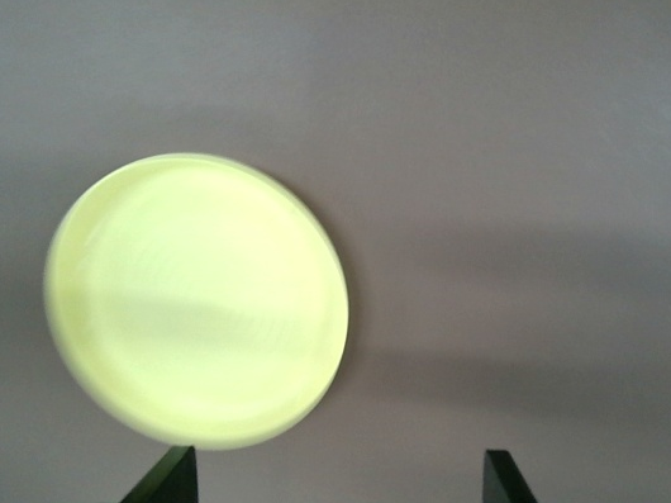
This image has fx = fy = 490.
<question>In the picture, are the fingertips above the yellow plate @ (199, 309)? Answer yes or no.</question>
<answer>no</answer>
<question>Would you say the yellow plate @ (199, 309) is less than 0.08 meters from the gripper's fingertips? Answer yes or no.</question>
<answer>no</answer>
